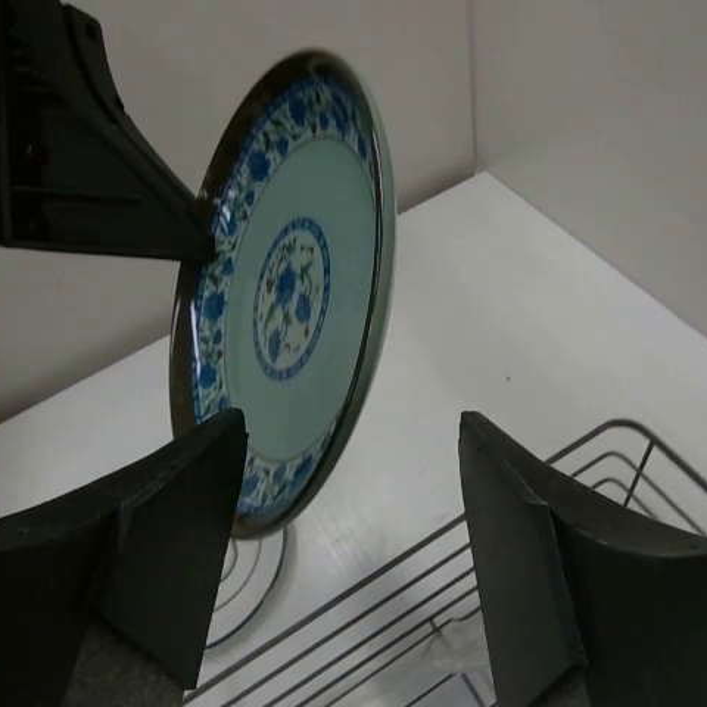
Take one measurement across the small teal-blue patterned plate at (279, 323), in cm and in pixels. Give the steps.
Real size ≈ 14.1 cm
Edge pixels: (252, 537), (313, 52)
Apparent size = √((313 − 252)² + (537 − 52)²) = 489 px
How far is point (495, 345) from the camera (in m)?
0.60
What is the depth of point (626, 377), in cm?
54.9
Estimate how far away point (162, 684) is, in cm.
9.1
